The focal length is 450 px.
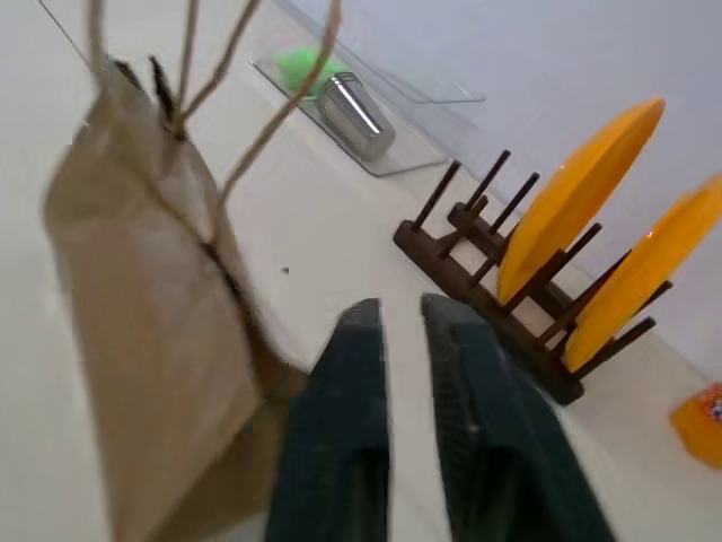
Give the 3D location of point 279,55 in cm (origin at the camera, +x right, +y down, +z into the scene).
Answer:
(-10.4, -29.0, 59.2)

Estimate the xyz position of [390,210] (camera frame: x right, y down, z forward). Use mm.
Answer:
(35, -63, 458)

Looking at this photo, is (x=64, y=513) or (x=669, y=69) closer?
(x=64, y=513)

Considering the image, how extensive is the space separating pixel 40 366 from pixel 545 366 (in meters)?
0.346

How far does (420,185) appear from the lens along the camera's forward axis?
1.702 feet

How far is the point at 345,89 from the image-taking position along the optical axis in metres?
0.502

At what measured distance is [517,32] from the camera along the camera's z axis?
20.41 inches

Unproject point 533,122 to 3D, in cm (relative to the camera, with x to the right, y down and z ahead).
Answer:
(21.2, -18.0, 53.2)

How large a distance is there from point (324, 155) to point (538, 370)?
0.299 meters

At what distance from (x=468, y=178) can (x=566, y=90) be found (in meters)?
0.149

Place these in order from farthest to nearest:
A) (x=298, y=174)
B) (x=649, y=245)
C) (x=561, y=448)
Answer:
1. (x=298, y=174)
2. (x=649, y=245)
3. (x=561, y=448)

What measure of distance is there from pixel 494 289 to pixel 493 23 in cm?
34.0

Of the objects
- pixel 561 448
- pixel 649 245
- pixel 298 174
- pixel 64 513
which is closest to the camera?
pixel 561 448

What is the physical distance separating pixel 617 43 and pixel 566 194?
27.4cm

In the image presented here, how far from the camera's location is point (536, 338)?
38.0 cm

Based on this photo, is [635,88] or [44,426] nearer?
[44,426]

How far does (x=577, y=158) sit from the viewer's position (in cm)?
30.5

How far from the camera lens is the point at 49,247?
26.4cm

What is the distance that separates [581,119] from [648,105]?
0.650ft

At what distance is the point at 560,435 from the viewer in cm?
6.2

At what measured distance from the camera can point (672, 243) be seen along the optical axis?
27.8 centimetres

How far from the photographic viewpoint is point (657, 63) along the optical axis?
0.438m
